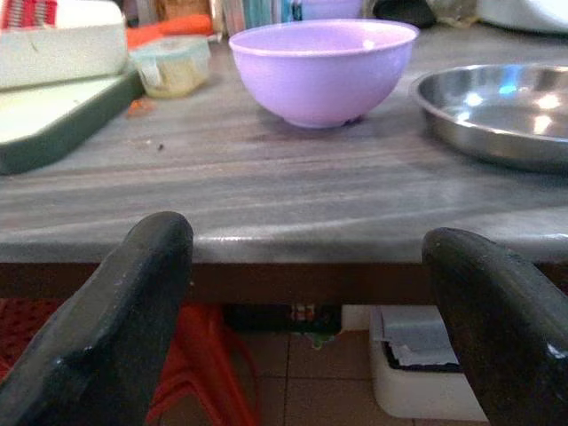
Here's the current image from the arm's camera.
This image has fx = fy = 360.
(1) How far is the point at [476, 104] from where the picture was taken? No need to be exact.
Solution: About 10 in.
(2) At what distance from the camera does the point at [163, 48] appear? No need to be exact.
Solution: About 14 in.
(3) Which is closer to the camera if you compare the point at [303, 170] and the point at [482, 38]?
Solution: The point at [303, 170].
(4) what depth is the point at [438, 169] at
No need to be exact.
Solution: About 8 in.
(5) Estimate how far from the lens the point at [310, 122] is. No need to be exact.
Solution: About 10 in.
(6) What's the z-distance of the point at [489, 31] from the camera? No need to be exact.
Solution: About 20 in.
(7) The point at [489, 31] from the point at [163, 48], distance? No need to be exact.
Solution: About 18 in.
